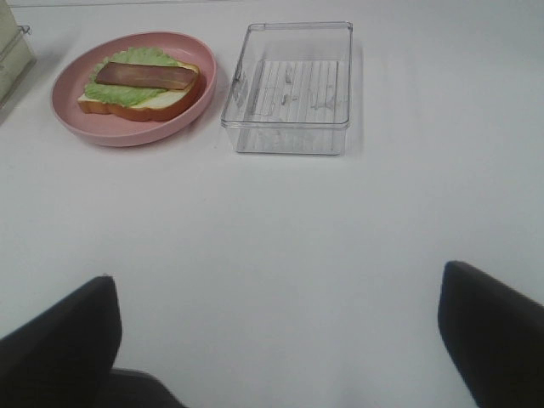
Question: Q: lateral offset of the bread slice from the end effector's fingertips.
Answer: Probably 112 mm to the left.

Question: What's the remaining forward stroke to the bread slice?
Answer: That'd be 399 mm.

